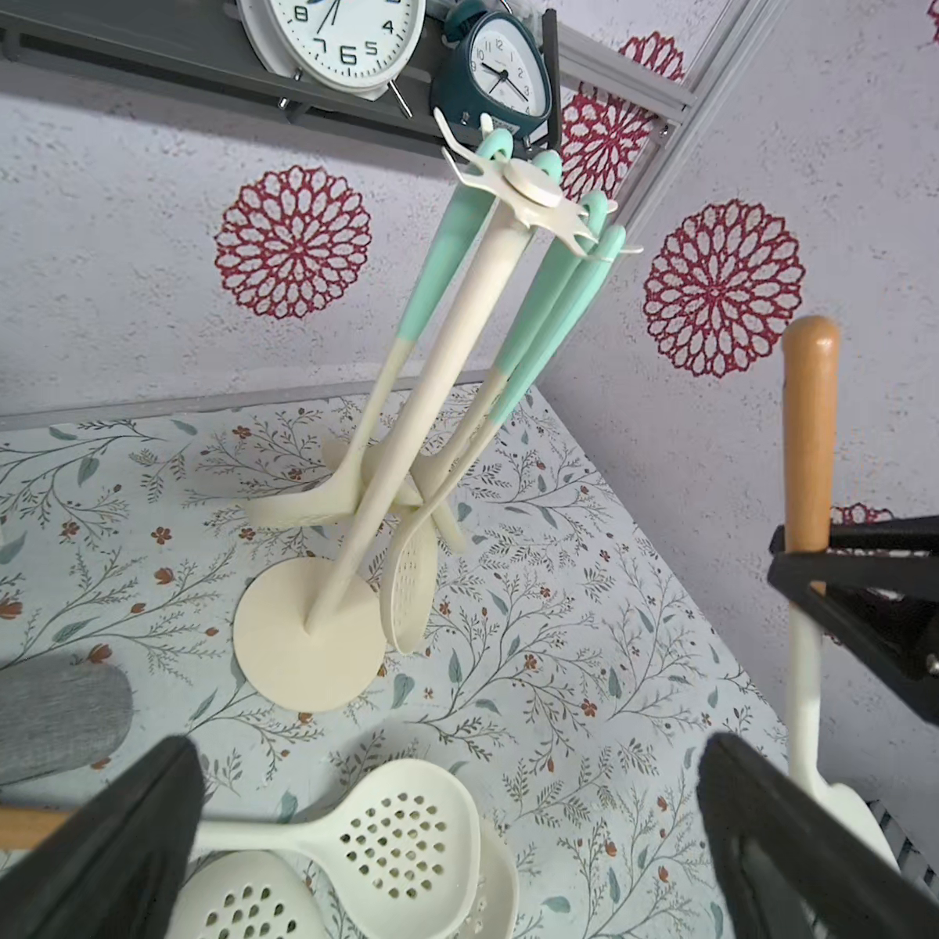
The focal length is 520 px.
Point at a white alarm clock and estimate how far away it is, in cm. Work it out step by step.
Position in the image: (347, 44)
Edge pixels: (254, 50), (413, 50)
Apparent size = 413 - 254 = 159 px
Physical size ≈ 9.6 cm
Depth = focal length · physical size / apparent size = 520 · 9.6 / 159 = 31.4 cm
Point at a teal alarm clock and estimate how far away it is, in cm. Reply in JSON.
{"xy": [493, 76], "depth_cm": 40.9}
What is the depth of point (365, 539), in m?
0.38
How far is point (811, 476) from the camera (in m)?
0.21
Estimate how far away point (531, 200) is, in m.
0.22
